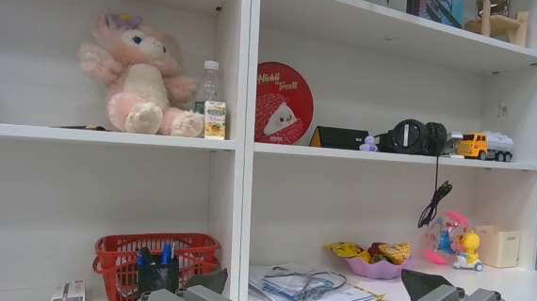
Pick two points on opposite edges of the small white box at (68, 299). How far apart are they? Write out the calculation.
True size: about 6.1 cm
Edges: (51, 299), (85, 299)
Size in the image = 85 - 51 = 34 px
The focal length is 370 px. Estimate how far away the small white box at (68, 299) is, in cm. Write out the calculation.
Depth = focal length * true size / size in the image = 370 * 6.1 / 34 = 66.4 cm
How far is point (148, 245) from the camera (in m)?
0.891
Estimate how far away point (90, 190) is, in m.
0.839
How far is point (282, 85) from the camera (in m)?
0.937
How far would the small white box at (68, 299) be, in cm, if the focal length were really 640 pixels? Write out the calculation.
Depth = focal length * true size / size in the image = 640 * 6.1 / 34 = 114.8 cm
